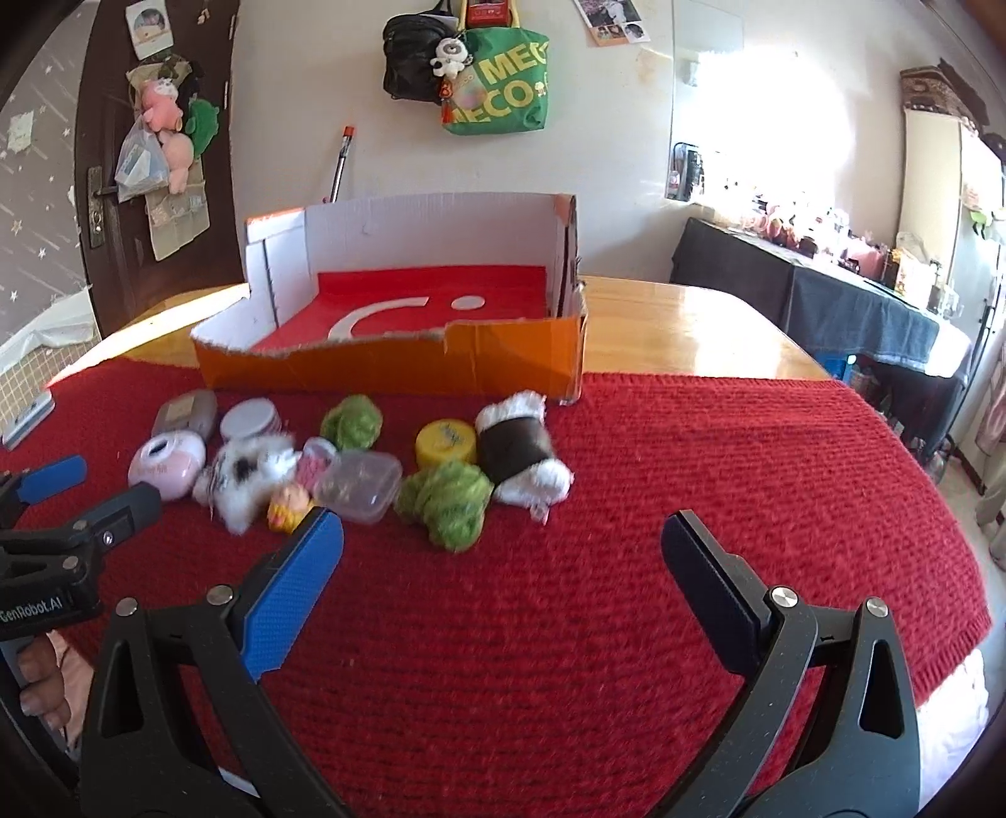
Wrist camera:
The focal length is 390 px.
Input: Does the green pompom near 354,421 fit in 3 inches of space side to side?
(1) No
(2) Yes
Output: 2
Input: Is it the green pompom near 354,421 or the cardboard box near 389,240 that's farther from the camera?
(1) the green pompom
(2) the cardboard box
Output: 2
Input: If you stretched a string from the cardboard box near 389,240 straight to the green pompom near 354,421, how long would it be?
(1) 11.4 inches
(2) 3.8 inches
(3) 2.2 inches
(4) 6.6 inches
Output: 1
